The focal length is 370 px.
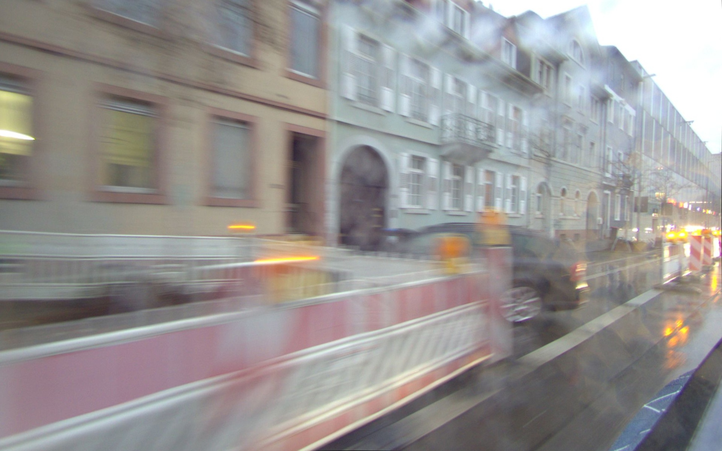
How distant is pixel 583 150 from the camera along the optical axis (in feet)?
87.6

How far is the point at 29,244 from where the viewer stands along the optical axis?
17.0ft

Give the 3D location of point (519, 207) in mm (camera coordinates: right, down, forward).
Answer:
(8885, -741, 20376)

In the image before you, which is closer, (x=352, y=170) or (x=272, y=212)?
(x=272, y=212)

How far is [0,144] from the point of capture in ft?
29.8

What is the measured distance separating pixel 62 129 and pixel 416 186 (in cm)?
1101

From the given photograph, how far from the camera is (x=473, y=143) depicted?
50.3ft

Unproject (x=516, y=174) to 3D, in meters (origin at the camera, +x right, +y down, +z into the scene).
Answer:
(8.63, -2.42, 20.14)

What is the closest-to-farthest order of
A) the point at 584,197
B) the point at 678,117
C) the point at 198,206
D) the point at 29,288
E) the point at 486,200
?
the point at 29,288 → the point at 198,206 → the point at 486,200 → the point at 584,197 → the point at 678,117

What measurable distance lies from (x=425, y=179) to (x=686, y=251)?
821cm

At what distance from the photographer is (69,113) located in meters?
7.27

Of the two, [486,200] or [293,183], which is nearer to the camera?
[293,183]

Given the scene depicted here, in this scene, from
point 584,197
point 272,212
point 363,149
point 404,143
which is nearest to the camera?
point 272,212

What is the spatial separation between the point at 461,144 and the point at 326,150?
6651mm

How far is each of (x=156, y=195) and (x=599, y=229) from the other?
3175 centimetres

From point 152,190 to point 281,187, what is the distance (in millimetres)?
3216

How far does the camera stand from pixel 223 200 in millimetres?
9323

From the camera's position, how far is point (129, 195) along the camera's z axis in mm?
7953

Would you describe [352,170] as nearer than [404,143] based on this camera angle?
Yes

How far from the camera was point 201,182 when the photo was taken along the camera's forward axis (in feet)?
29.4

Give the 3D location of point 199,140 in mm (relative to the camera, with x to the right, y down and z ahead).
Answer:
(-3731, -1847, 8909)

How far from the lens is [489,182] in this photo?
1838cm

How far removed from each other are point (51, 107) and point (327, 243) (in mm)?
7157
